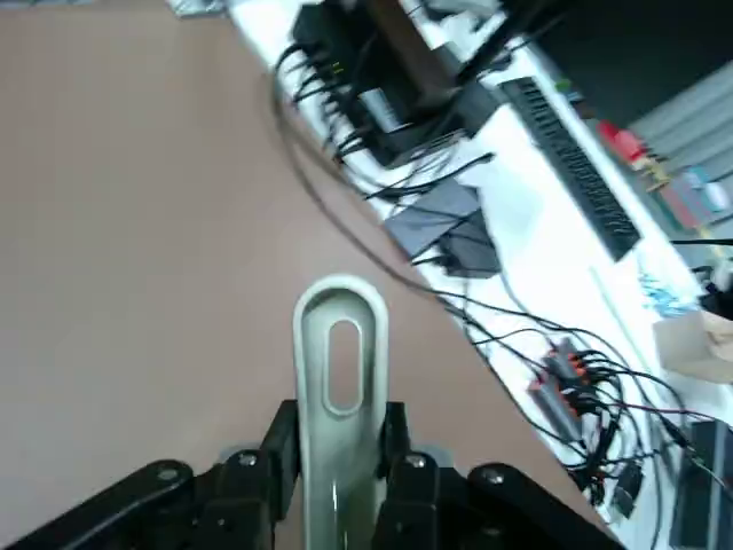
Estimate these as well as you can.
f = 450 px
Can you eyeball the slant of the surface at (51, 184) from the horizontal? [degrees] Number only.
0

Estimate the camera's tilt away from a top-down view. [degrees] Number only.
37

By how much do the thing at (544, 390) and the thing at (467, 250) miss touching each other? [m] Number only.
0.163

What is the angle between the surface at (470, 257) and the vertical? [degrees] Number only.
80

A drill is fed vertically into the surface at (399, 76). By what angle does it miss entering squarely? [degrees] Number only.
86

